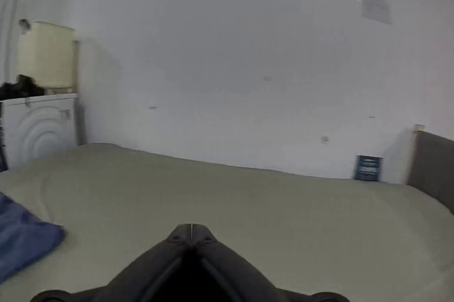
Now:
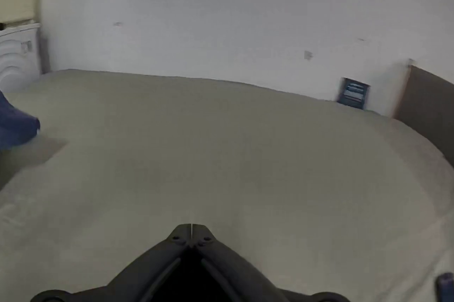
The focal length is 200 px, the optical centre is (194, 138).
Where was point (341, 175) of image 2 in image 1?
[351, 255]
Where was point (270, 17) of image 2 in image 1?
[291, 107]
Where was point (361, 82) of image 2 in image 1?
[374, 156]
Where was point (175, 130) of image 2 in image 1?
[217, 225]
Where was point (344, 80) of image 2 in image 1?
[359, 157]
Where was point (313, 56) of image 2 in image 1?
[329, 140]
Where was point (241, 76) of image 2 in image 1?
[265, 162]
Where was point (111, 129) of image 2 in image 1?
[161, 222]
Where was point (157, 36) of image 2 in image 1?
[190, 124]
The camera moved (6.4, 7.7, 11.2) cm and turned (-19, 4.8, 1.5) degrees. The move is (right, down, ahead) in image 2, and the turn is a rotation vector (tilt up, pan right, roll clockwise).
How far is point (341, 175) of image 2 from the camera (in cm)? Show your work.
In image 1: (351, 255)
Lens distortion: too large to triangulate
Depth ≈ 33.6 cm
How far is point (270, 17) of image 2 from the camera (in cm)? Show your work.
In image 1: (291, 107)
Lens distortion: too large to triangulate
Depth ≈ 75.4 cm
